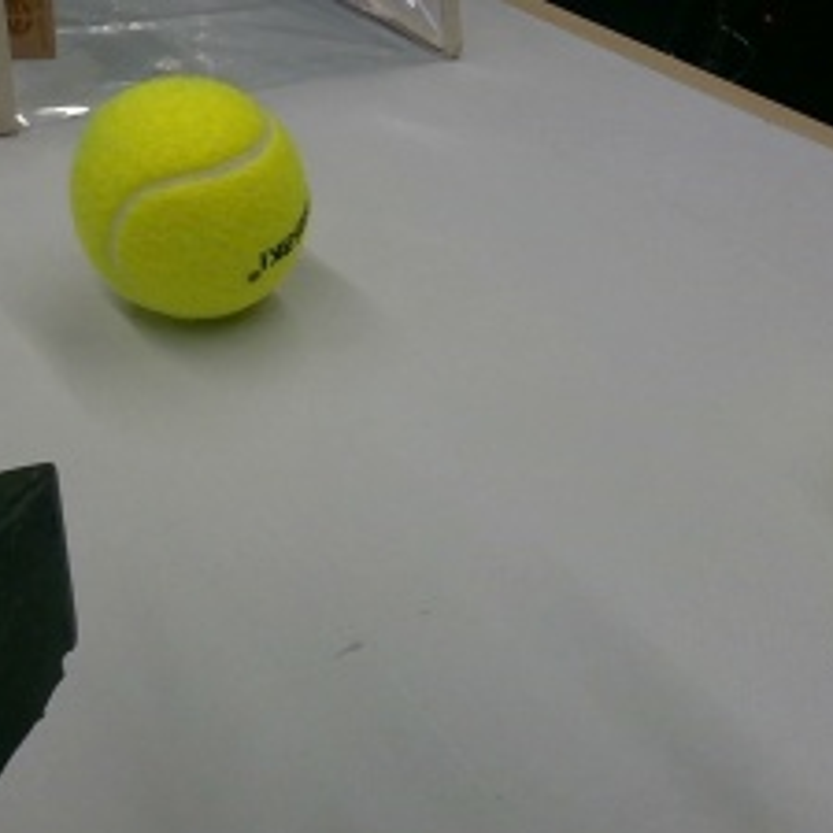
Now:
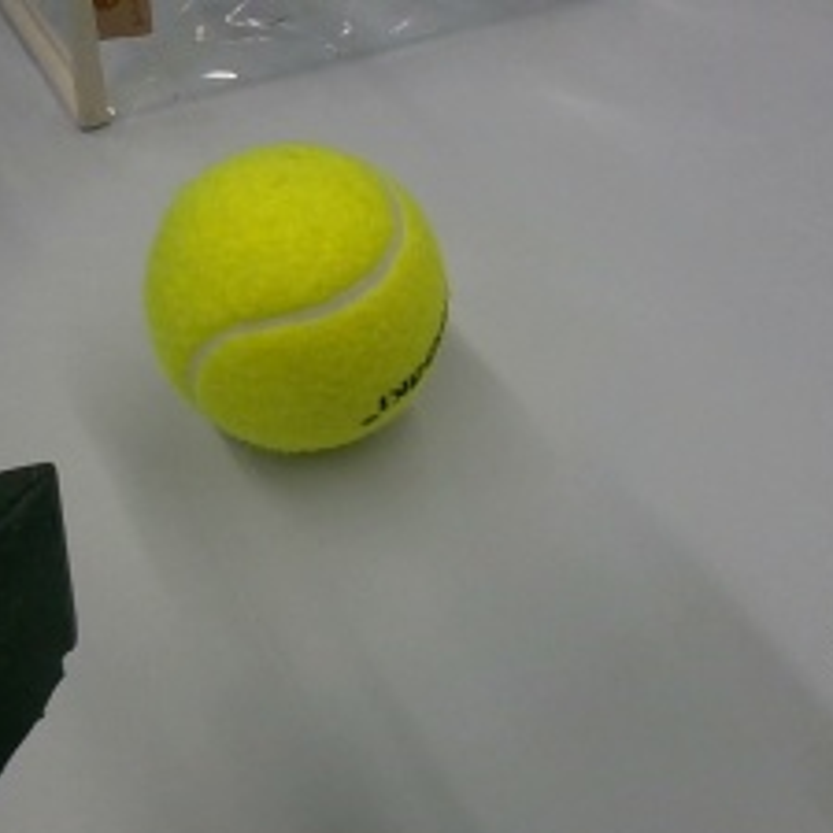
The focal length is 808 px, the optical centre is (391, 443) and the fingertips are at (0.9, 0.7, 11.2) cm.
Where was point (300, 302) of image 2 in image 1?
[197, 165]
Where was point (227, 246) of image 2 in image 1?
[140, 128]
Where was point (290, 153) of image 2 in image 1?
[185, 77]
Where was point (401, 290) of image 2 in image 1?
[273, 167]
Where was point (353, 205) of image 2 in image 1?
[234, 106]
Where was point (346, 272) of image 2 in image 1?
[231, 146]
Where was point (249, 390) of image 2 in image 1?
[160, 238]
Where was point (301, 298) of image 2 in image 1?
[198, 161]
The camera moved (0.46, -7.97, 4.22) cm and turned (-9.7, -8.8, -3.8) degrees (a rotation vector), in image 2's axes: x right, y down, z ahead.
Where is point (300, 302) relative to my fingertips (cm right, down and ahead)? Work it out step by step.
Same point in image 1: (197, 165)
Lens distortion: small
Corrected for the turn = (197, 165) rotated by (9.7, 8.8, 3.8) degrees = (339, 1)
Disparity in y = 1 - 302 = -301 px
Pixels from centre = 1 - 443 = -442 px
Depth = (focal length * move down - pixels from centre * move ahead) / disparity = (808 * (-7.97) - (-442) * 4.22) / (-301) = (-6439.76 - (-1865.24)) / (-301) = -4574.52 / (-301) = 15.2 cm
Right of the camera = (x - centre x) * depth / focal length = (300 - 391) * 15.2 / 808 = -1.7 cm
Down from the camera = (y - centre y) * depth / focal length = (302 - 443) * 15.2 / 808 = -2.7 cm
Offset = (right, down, depth) - fingertips = (-1.7, -2.7, 15.2) - (0.9, 0.7, 11.2) = (-2.6, -3.4, 4.0) cm
If I closed now, would that point be between the fingertips? no
